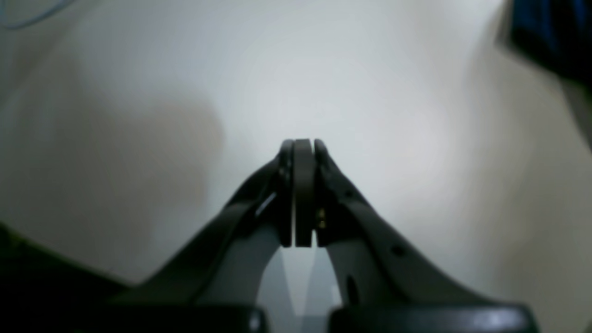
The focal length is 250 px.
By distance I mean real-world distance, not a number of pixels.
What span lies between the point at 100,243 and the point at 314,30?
0.247 m

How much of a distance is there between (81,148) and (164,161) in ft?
0.276

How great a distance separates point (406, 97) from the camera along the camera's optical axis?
18.7 centimetres

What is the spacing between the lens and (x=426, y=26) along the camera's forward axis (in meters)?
0.194

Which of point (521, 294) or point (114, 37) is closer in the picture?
point (521, 294)

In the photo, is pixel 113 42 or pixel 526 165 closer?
pixel 526 165

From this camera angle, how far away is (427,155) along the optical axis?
6.99 inches

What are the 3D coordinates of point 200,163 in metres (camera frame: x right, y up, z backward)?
(-0.080, 0.005, -0.201)

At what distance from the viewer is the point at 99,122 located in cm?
22.2

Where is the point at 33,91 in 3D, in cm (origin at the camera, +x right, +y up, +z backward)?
(-26.0, 7.6, -23.8)

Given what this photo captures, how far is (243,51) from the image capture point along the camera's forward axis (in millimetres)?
213

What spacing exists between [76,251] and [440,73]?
32.2 centimetres

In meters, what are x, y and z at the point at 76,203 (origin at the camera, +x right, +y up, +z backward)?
(-0.192, -0.029, -0.211)

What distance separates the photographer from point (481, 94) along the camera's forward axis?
0.590 feet

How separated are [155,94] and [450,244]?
10.20 inches

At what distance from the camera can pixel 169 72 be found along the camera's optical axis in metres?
0.220

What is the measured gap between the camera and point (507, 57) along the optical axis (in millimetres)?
181

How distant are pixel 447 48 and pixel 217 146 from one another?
0.193m

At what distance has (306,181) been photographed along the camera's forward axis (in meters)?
0.098

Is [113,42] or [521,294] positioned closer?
[521,294]

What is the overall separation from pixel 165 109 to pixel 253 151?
0.089 metres
